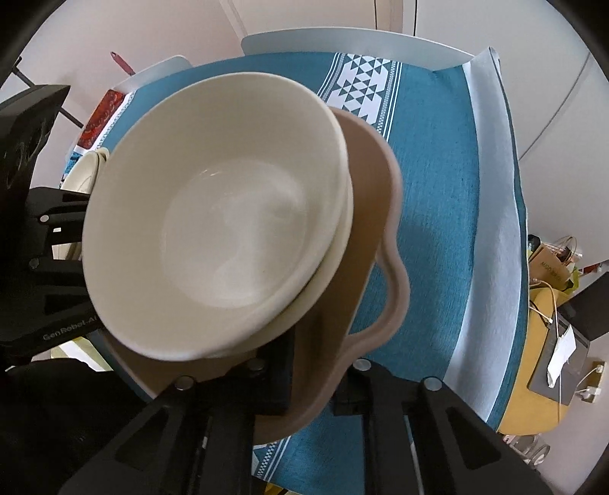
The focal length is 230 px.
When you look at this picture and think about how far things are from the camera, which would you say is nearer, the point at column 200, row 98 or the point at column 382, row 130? That's the point at column 200, row 98.
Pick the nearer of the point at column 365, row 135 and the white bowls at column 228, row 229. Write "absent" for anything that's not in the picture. It's the point at column 365, row 135.
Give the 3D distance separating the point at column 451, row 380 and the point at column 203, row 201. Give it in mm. Around 154 mm.
